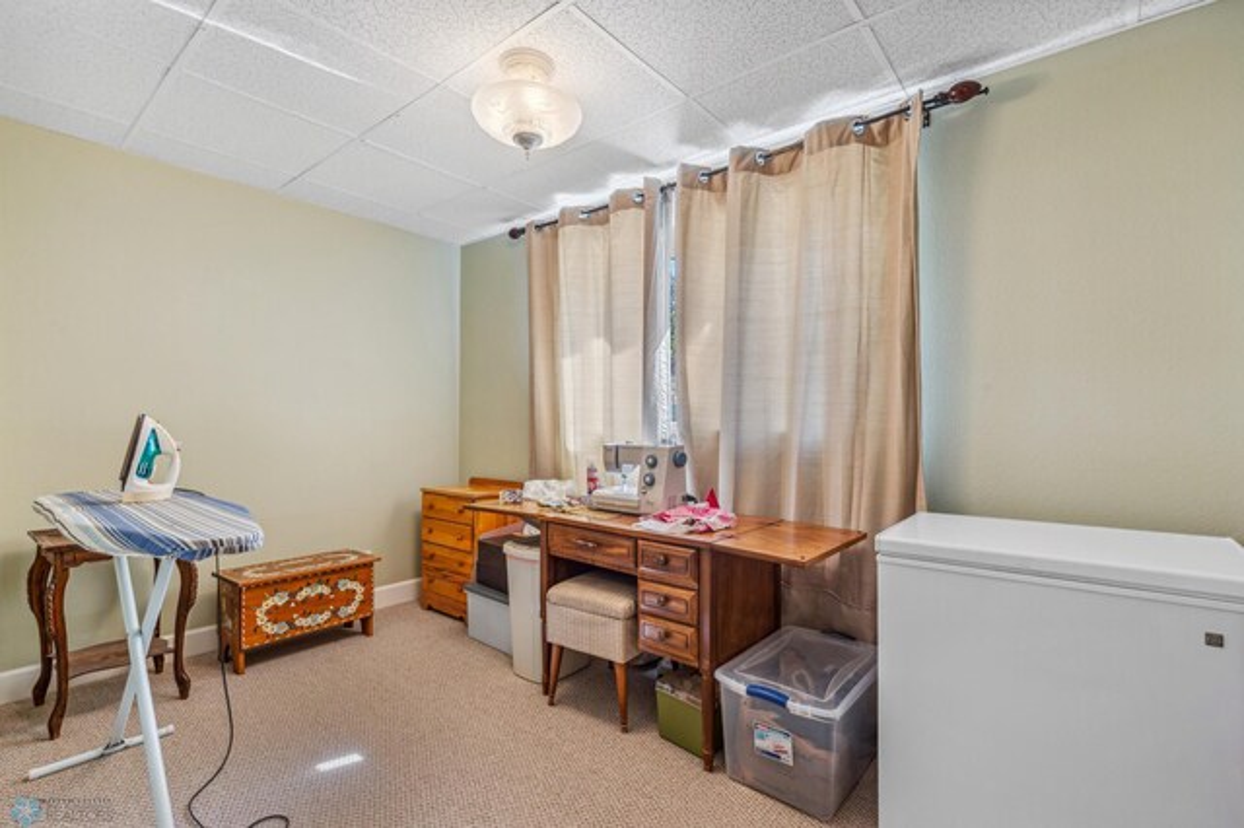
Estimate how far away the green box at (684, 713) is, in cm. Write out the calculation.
Edge pixels: (691, 671), (691, 754)
Real size ≈ 31.3 cm
Apparent size = 754 - 671 = 83 px
Focal length ≈ 570 px
Distance from the camera = focal length · real size / apparent size = 570 · 31.3 / 83 = 215.0 cm
